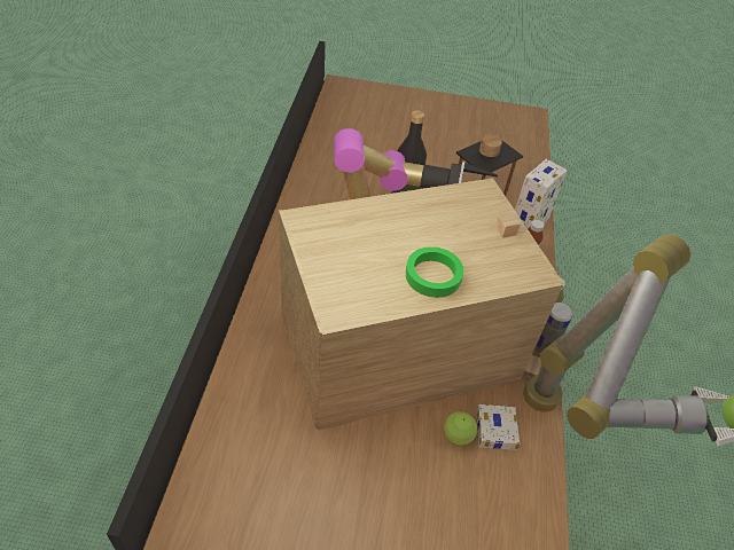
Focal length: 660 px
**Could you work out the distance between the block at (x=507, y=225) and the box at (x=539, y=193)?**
about 1.5ft

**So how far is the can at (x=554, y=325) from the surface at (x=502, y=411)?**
about 0.7ft

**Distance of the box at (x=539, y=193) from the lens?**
about 5.4ft

